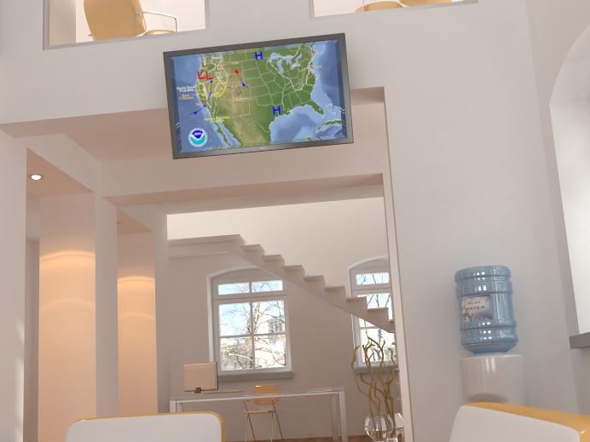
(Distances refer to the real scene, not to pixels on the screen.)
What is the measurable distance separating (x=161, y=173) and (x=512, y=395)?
494 centimetres

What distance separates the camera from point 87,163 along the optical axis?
8.14 m

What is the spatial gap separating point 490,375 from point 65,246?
5093 millimetres

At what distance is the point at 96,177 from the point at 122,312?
8.42 ft

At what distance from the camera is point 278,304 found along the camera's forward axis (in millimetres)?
14113

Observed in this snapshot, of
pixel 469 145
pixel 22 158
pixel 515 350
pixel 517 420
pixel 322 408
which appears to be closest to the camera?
pixel 517 420

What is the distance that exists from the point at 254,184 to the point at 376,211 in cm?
418

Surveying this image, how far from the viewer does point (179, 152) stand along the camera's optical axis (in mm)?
5811

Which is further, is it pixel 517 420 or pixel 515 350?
pixel 515 350

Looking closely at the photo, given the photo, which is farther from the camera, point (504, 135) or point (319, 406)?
point (319, 406)

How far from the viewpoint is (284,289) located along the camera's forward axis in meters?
12.4

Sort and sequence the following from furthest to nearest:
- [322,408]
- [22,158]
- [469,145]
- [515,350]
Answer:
1. [322,408]
2. [22,158]
3. [469,145]
4. [515,350]

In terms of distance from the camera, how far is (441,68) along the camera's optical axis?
5.80m

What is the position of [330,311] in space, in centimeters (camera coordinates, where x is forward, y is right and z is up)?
(1189, 56, -142)

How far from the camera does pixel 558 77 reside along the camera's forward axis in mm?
5081

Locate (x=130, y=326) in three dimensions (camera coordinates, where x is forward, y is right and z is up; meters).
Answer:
(10.22, -2.23, -1.44)

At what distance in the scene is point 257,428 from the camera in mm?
11635

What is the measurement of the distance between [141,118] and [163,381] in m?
5.16

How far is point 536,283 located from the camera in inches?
212

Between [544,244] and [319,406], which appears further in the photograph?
[319,406]

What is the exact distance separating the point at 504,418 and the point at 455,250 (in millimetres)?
3164

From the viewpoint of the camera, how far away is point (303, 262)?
39.7ft

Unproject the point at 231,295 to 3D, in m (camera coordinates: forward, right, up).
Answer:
(12.45, -1.05, -1.24)
